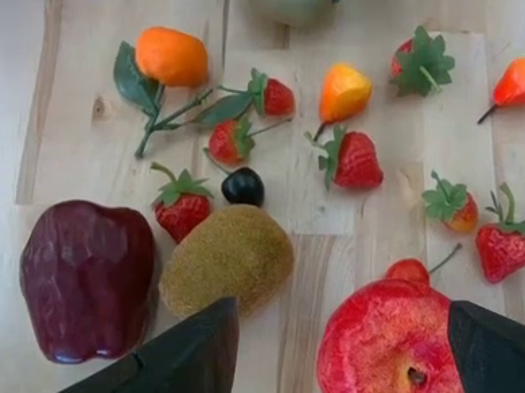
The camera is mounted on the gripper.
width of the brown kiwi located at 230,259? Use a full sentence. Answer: The real-world width of the brown kiwi located at 230,259 is close to 68 mm.
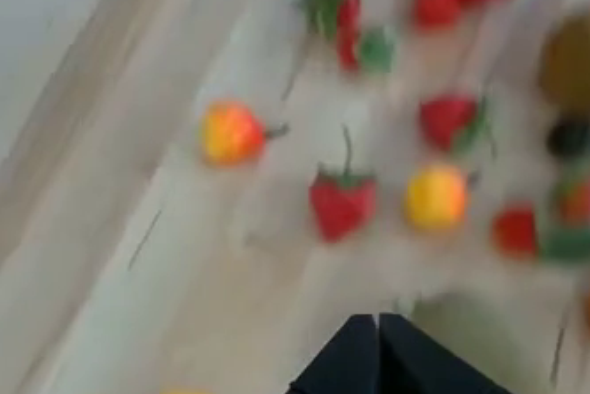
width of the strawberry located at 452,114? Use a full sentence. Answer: The real-world width of the strawberry located at 452,114 is close to 35 mm.
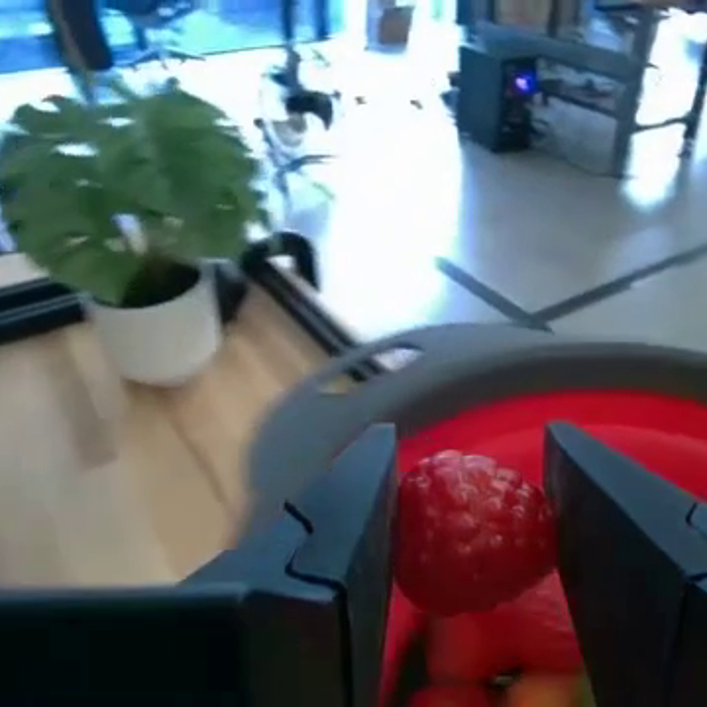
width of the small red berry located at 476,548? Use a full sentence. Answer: The real-world width of the small red berry located at 476,548 is close to 23 mm.
